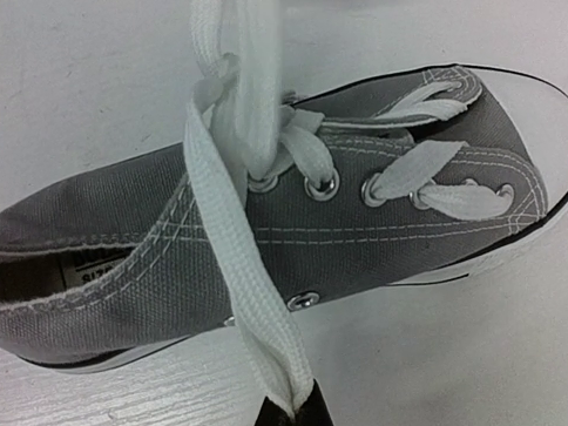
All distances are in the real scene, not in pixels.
* **Euclidean distance point (303, 213) to point (128, 393):** 0.096 m
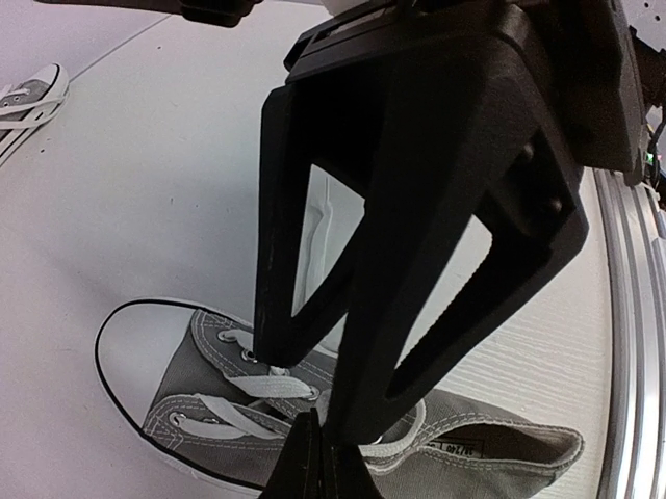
* **Euclidean distance point (35, 348) to point (605, 219):** 0.507 m
